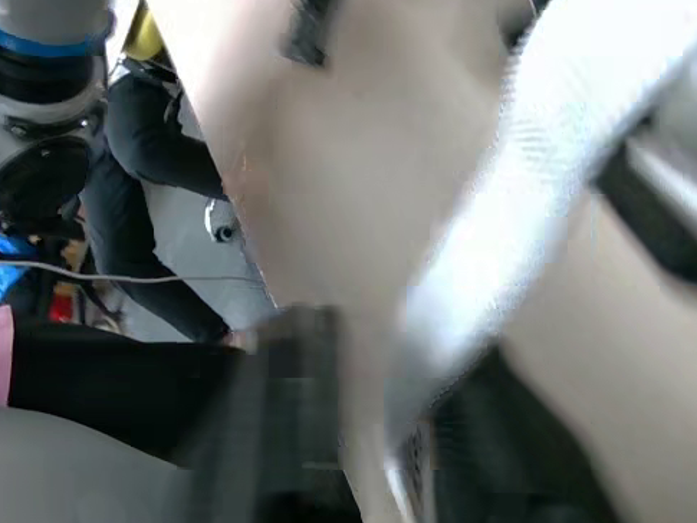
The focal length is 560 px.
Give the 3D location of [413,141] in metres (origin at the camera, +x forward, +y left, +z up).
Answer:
(0.193, -0.022, 0.041)

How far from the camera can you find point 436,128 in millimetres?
187

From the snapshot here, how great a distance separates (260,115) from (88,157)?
98 millimetres

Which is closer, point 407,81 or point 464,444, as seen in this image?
point 464,444

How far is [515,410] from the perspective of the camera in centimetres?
7.1

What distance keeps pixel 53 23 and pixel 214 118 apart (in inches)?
4.54

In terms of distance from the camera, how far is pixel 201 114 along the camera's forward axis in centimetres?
33.8

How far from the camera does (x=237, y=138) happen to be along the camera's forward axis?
295mm

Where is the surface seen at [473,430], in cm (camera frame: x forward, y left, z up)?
(6.6, -1.5, -2.0)

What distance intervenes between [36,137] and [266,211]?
0.116 m

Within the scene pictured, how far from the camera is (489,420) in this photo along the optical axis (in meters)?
0.068

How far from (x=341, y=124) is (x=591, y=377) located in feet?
0.452

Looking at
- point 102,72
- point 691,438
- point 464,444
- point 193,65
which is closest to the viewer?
point 464,444

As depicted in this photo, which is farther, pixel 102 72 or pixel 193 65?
pixel 193 65

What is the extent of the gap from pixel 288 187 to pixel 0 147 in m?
0.137

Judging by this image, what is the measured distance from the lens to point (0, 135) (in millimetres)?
251

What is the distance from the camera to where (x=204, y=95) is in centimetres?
34.2

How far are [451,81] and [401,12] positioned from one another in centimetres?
4.5

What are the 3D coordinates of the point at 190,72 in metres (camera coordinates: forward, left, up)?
(0.365, 0.104, 0.124)

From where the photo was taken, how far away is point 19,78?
234 mm

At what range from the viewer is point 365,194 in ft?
0.673

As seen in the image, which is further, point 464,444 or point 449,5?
point 449,5

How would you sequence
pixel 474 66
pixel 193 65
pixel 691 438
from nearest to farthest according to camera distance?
pixel 691 438, pixel 474 66, pixel 193 65
